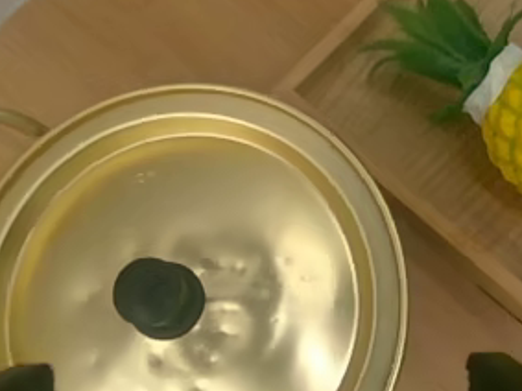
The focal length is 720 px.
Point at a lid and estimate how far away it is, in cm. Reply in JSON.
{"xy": [189, 251], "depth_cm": 26.3}
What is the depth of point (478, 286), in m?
0.334
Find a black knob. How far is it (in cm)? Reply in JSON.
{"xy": [159, 297], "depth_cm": 23.4}
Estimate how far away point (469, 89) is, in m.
0.304
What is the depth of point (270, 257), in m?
0.263
